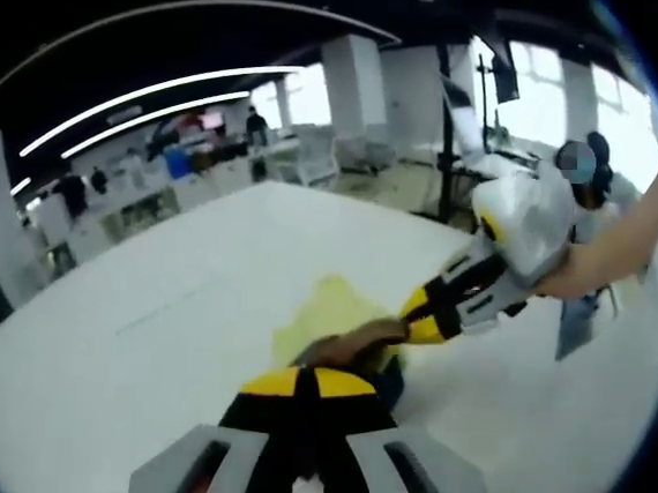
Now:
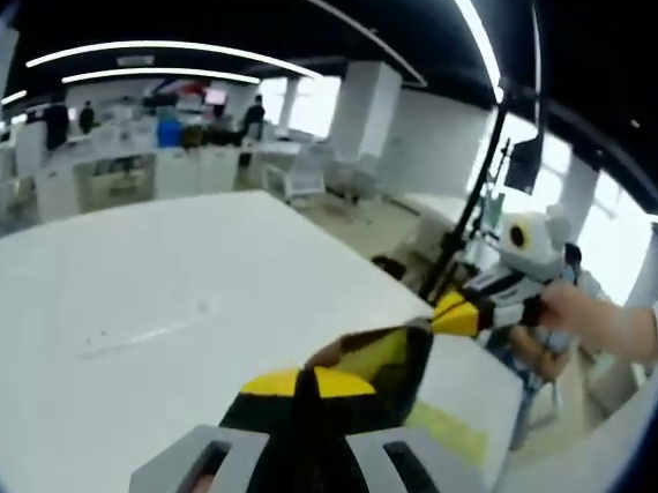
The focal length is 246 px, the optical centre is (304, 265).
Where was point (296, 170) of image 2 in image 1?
[304, 158]
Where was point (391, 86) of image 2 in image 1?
[369, 53]
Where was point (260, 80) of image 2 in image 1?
[249, 92]
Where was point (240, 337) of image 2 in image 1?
[247, 283]
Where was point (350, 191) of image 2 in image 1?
[367, 163]
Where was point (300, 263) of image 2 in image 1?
[303, 220]
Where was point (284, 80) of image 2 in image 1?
[271, 84]
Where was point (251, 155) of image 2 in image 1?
[263, 161]
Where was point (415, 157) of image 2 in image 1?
[418, 113]
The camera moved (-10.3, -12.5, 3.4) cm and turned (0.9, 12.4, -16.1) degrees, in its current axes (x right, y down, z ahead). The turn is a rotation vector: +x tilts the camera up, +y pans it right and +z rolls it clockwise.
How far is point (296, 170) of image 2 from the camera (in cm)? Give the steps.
Same point in image 1: (304, 158)
Lens distortion: too large to triangulate
Estimated depth ≈ 205.7 cm
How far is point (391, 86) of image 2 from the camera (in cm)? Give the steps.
Same point in image 1: (369, 53)
Lens distortion: too large to triangulate
Estimated depth ≈ 324.4 cm
